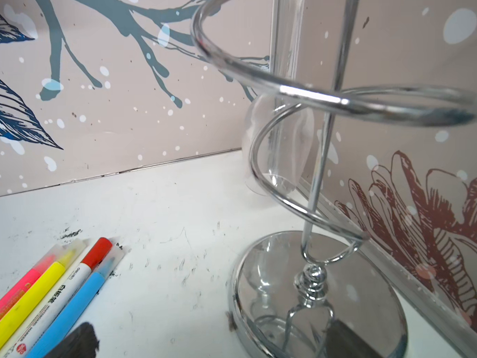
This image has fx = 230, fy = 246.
### Does the chrome spiral stand @ (296,289) lie left or right of the jaws? Use a full sentence.
For alignment with the chrome spiral stand @ (296,289), the direction of travel is right.

### Exercise: find the lateral displacement from the fingertips to the red cap @ (102,246). Use a full sentence.
I need to move sideways to line up with the red cap @ (102,246), and the move is 13.2 cm left.

### Determine the left-right offset of the blue pen @ (100,276) from the fingertips. Use a full sentence.
Laterally, the blue pen @ (100,276) lies away from the gripper tips by 11.9 cm left.

### In gripper-forward terms, how far away is the red cap @ (102,246) from the tips? Use a full sentence.
The approach depth from the fingertips to the red cap @ (102,246) is about 16.4 cm.

### How far ahead along the tool axis is the chrome spiral stand @ (296,289) from the TCP? Use a full sentence.
The fingertips would come level with the chrome spiral stand @ (296,289) after a forward move of 9.6 cm.

